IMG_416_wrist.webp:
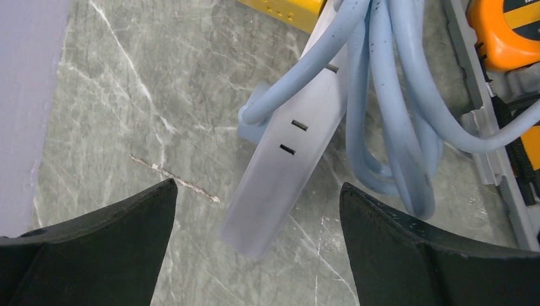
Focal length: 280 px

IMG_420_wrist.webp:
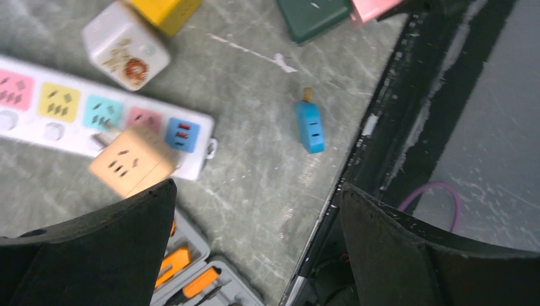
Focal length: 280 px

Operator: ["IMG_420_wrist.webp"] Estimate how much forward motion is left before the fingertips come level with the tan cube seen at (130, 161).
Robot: Approximately 7.1 centimeters
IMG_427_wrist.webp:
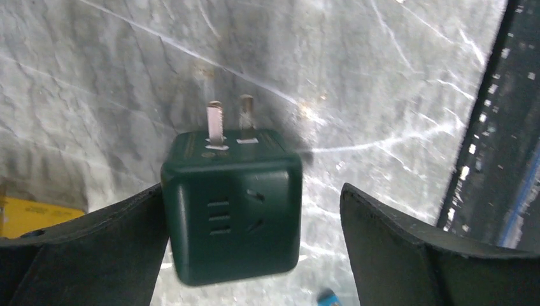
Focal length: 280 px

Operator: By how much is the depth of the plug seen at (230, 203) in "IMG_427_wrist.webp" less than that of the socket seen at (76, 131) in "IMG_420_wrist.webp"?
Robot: 18.1 centimeters
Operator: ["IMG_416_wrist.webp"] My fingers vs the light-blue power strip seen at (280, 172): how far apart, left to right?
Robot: 1.2 centimeters right
